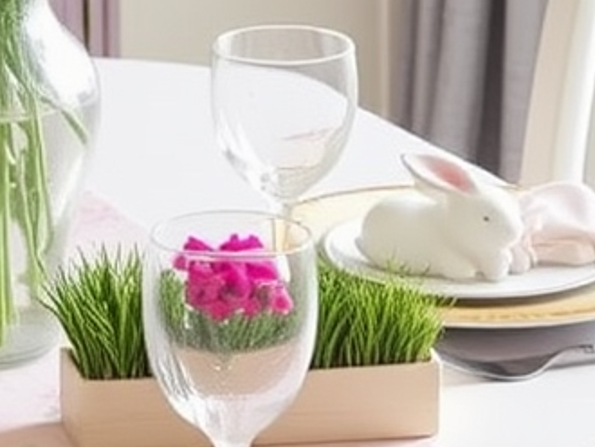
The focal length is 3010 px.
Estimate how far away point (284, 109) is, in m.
1.651
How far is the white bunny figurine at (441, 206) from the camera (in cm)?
184.5
